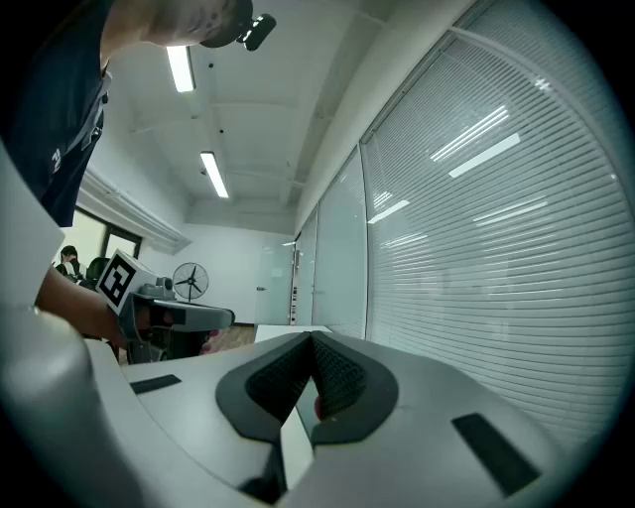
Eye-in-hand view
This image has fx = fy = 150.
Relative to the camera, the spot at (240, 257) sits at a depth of 3.10 m.
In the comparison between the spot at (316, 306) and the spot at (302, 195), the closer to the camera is the spot at (316, 306).
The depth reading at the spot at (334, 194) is 1.39 m.
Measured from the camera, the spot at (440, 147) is 0.38 m away.
